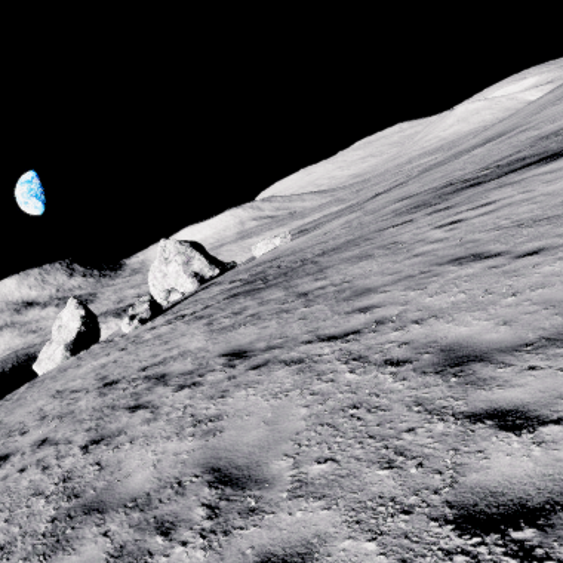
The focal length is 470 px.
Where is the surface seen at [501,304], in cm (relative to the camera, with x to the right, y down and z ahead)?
(248, 30, 588)

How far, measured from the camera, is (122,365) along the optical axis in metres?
12.8

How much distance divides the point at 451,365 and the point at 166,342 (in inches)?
375

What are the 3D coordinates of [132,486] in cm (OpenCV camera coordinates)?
(-165, 228, 490)

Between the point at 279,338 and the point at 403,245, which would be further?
the point at 403,245

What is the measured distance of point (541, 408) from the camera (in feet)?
12.3

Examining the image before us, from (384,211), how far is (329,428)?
17812mm

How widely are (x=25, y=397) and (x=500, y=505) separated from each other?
16.9 meters

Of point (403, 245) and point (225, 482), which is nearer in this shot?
point (225, 482)

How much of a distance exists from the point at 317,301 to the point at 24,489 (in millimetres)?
6195

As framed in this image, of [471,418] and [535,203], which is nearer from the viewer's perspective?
[471,418]

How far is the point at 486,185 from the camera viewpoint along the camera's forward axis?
14960 mm

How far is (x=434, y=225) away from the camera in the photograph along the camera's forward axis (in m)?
12.2

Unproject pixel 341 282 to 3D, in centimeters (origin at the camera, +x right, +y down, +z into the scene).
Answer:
(123, 7, 1064)

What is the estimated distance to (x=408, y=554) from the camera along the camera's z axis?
2.80 m

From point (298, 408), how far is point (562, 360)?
243 centimetres

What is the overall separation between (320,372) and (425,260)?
438 cm

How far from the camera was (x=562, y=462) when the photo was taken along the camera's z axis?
3.13 metres

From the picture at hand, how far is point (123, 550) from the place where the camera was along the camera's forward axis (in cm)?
380

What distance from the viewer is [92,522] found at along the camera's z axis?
4471mm

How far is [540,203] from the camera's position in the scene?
32.5 feet

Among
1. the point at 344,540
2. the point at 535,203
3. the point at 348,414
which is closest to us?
the point at 344,540

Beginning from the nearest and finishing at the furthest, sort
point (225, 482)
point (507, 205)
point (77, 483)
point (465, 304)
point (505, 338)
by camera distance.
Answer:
point (225, 482), point (505, 338), point (77, 483), point (465, 304), point (507, 205)
